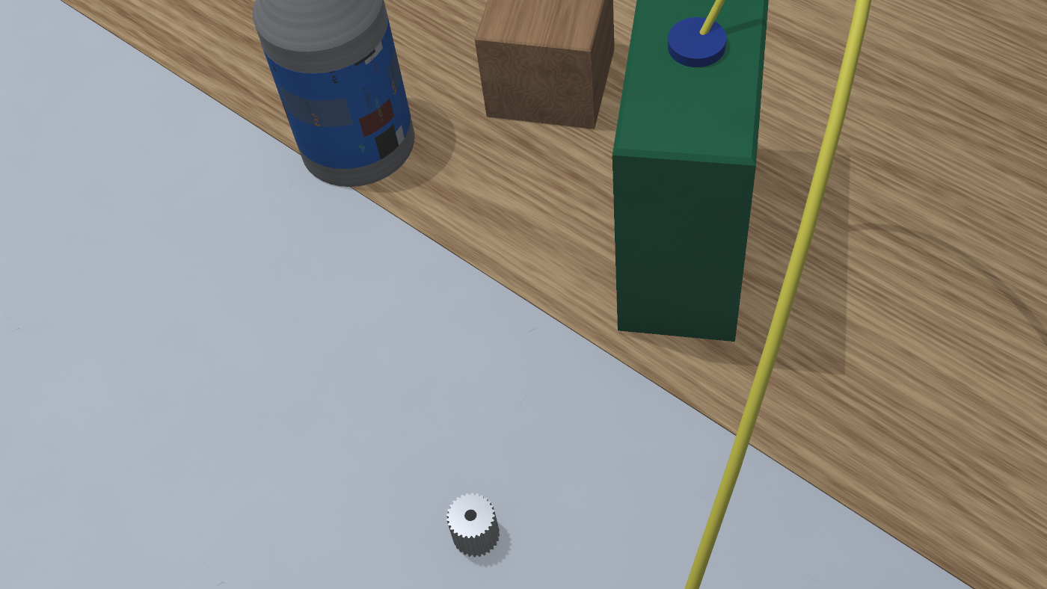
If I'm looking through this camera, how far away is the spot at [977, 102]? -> It's roughly 65 cm from the lens.
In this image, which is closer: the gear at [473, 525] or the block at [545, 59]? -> The gear is in front.
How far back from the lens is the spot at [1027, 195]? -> Somewhere near 61 cm.
